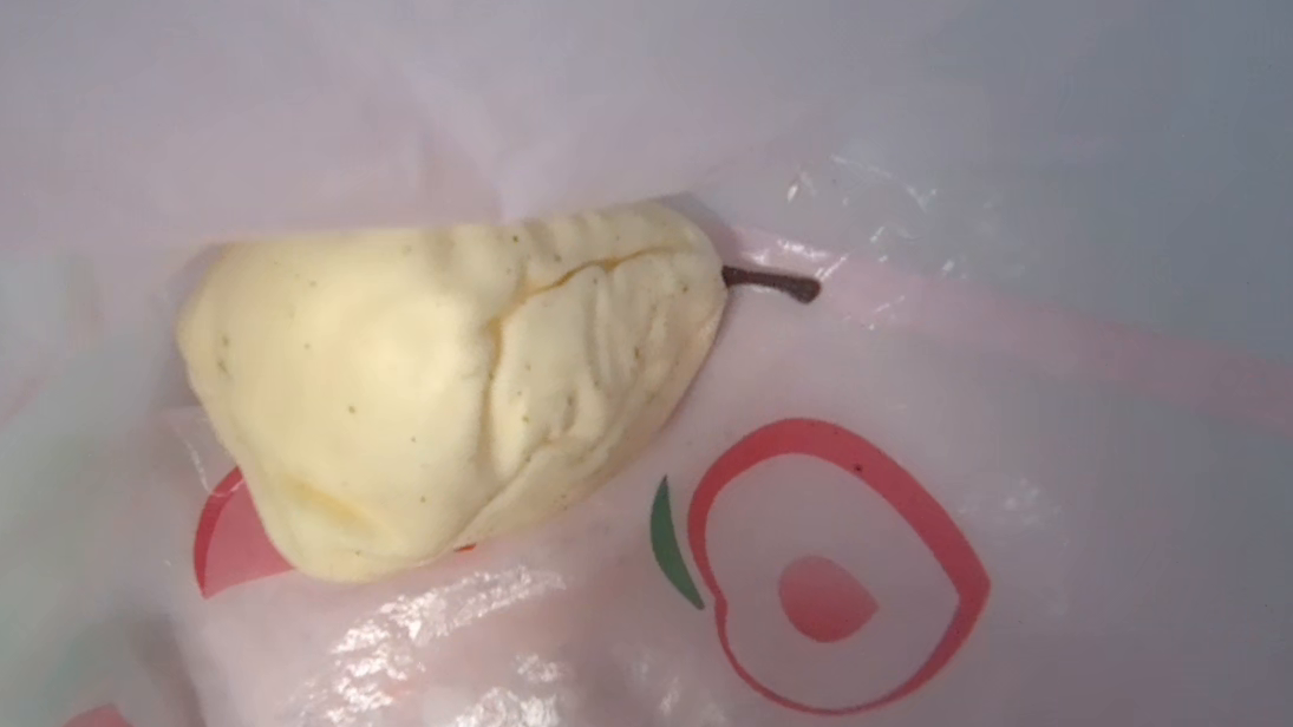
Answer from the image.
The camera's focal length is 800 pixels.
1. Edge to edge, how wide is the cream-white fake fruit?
50 millimeters
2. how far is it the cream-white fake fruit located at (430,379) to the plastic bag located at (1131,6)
157 millimeters
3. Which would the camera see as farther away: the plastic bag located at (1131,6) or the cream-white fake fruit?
the plastic bag
